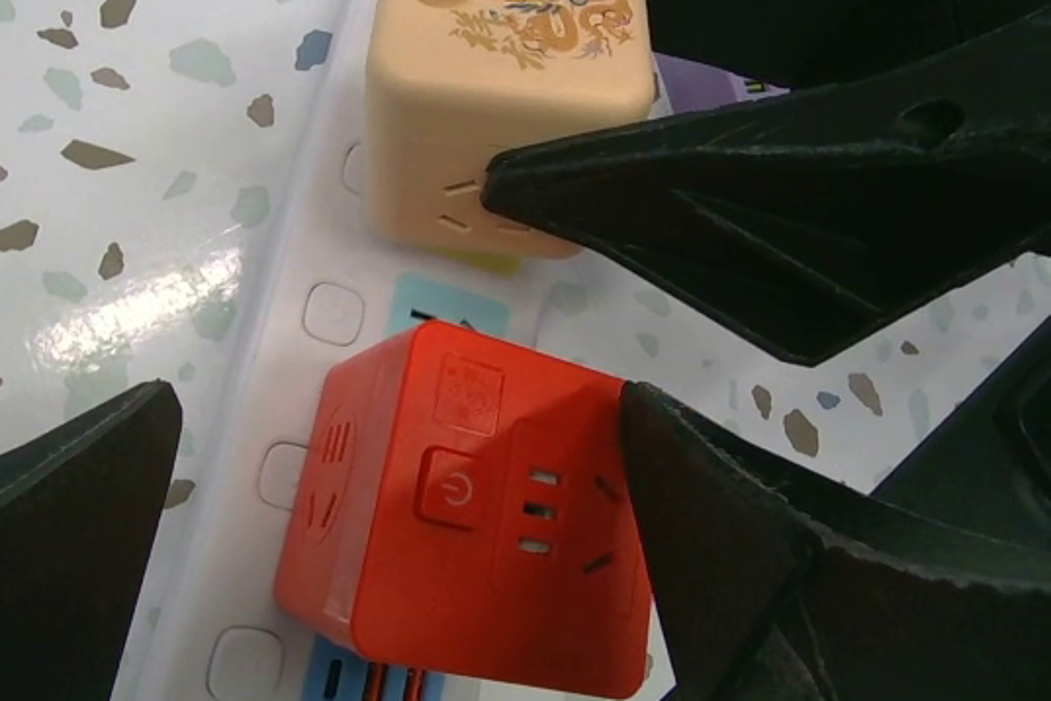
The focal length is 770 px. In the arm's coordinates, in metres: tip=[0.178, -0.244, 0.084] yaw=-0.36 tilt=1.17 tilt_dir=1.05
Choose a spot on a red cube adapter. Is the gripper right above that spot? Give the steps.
Red cube adapter: pixel (460, 541)
Going straight down, the gripper lands at: (395, 400)
Error right in the picture ≈ 0.009 m
Error up in the picture ≈ -0.026 m
Picture right, in the arm's axes = (cos(yaw), sin(yaw)) = (cos(-0.36), sin(-0.36)) = (0.936, -0.352)
Picture up, in the arm's axes = (-sin(yaw), cos(yaw)) = (0.352, 0.936)
Move = error right × picture right + error up × picture up = 0.009 × (0.936, -0.352) + (-0.026) × (0.352, 0.936) = (-0.001, -0.028) m
New position = tip + move = (0.178, -0.244) + (-0.001, -0.028) = (0.177, -0.272) m
Length of the move = √((-0.001)² + (-0.028)²) = 0.028 m
Lined up (within 0.02 m)? 0.028 ≥ 0.02, so no
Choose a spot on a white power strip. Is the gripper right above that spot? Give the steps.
White power strip: pixel (226, 660)
Going straight down, the gripper lands at: (395, 400)
Error right in the picture ≈ -0.023 m
Error up in the picture ≈ -0.053 m
Picture right, in the arm's axes = (cos(yaw), sin(yaw)) = (cos(-0.36), sin(-0.36)) = (0.936, -0.352)
Picture up, in the arm's axes = (-sin(yaw), cos(yaw)) = (0.352, 0.936)
Move = error right × picture right + error up × picture up = -0.023 × (0.936, -0.352) + (-0.053) × (0.352, 0.936) = (-0.040, -0.042) m
New position = tip + move = (0.178, -0.244) + (-0.040, -0.042) = (0.138, -0.286) m
Length of the move = √((-0.040)² + (-0.042)²) = 0.058 m
Lined up (within 0.02 m)? 0.058 ≥ 0.02, so no
